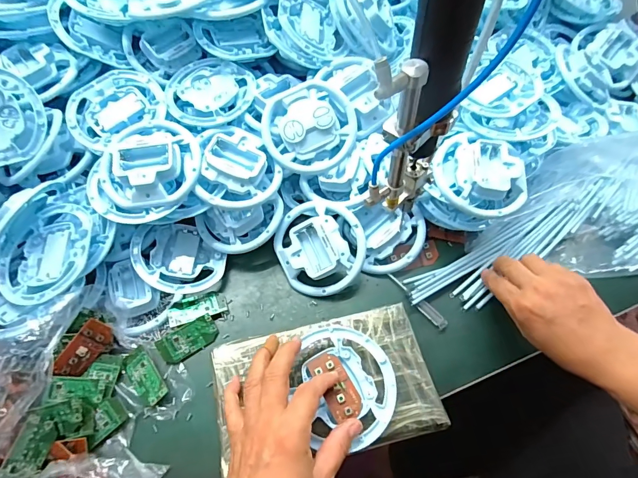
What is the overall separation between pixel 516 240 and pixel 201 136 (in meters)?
0.38

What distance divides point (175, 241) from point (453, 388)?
1.110 feet

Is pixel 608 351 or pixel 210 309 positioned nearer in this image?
pixel 608 351

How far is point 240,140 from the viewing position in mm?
420

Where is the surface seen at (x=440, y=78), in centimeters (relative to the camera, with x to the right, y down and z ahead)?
(7.5, -9.9, 23.8)

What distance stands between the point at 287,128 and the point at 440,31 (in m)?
0.23

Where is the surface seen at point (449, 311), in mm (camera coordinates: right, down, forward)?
(145, 81, 429)

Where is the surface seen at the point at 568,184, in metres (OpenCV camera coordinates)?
(0.313, -0.068, 0.484)

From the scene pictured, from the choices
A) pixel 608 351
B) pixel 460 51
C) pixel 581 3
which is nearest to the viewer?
pixel 460 51

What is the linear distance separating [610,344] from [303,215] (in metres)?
0.32

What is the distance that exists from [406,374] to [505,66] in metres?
0.38

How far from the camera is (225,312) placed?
1.393 feet

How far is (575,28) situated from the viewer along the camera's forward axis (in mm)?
581

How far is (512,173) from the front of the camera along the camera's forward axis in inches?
15.71

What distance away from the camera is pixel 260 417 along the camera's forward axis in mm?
302

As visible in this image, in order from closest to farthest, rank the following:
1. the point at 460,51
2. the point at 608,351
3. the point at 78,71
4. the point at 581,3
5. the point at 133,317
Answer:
the point at 460,51 → the point at 608,351 → the point at 133,317 → the point at 78,71 → the point at 581,3

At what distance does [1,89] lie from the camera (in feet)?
1.30

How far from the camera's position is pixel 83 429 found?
14.05 inches

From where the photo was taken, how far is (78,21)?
45.1 cm

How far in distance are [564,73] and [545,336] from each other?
1.173ft

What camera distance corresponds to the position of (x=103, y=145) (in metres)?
0.42

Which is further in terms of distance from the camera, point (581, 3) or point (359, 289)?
point (581, 3)
